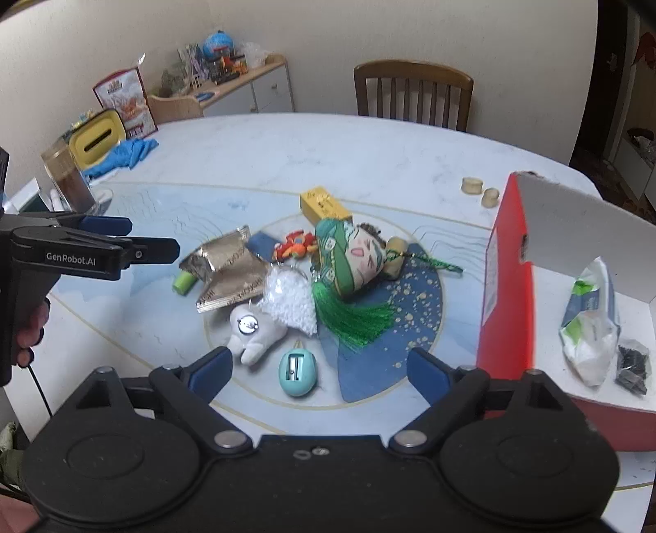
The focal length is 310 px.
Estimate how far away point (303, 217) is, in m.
0.387
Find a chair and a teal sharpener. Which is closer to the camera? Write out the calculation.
Chair: at (414, 69), depth ≈ 90.3 cm
Teal sharpener: at (297, 371), depth ≈ 23.7 cm
Compare the depths: 23.7 < 90.3
Closer to the camera: teal sharpener
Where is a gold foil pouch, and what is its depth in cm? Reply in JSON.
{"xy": [225, 267], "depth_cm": 28.5}
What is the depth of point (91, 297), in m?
0.342
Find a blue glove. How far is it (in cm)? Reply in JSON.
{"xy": [126, 153], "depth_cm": 59.9}
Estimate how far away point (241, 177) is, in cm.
47.4
